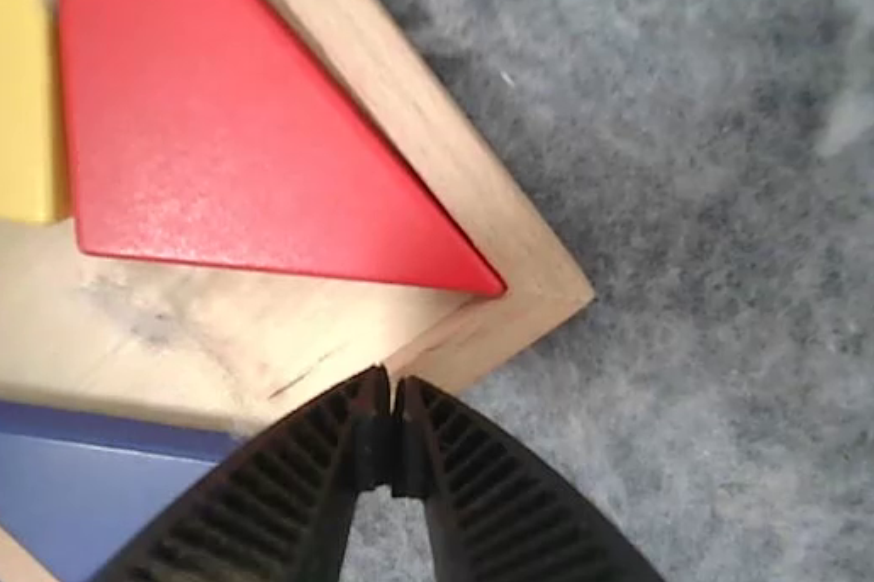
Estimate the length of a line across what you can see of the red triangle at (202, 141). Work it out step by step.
Actual size ≈ 4.8 cm
Edge pixels: (80, 248), (307, 51)
Size in the image = sqrt((307 - 80)^2 + (248 - 51)^2) = 301 px
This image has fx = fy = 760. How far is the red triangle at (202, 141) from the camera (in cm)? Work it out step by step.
Depth = focal length * actual size / size in the image = 760 * 4.8 / 301 = 12.1 cm
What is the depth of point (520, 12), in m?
0.118
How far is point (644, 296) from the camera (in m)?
0.131
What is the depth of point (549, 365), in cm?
13.6
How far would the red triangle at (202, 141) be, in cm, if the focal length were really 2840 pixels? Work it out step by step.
Depth = focal length * actual size / size in the image = 2840 * 4.8 / 301 = 45.3 cm
